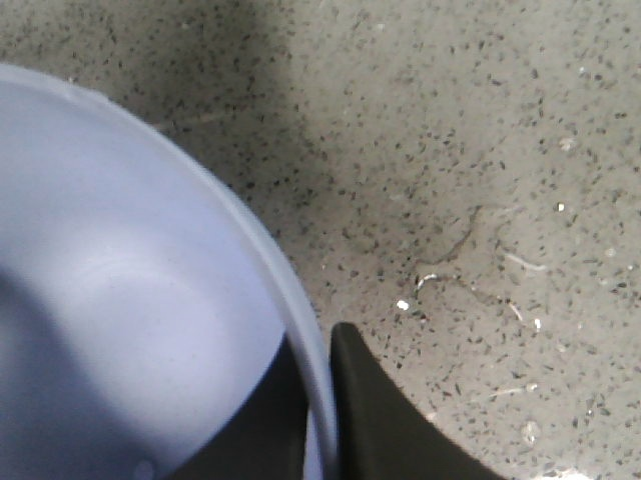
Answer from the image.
In this picture, how far from the camera is the stone tabletop at [481, 150]? Report lengths in mm. Answer in a sentence.
Its depth is about 172mm.
From where the camera sits, does the surface at [420, 291] lie nearer than the surface at [295, 419]?
No
Depth estimate for the surface at [514, 403], please. Report lengths in mm. Tell me briefly.
Roughly 164mm from the viewpoint.
Depth estimate for the smaller smooth bowl at [111, 331], please. Report lengths in mm. Answer in a sentence.
I'd say 172mm.
From where this photo was taken, how far away is the surface at [189, 110]? Report lengths in mm. Answer in a sentence.
That's 186mm.
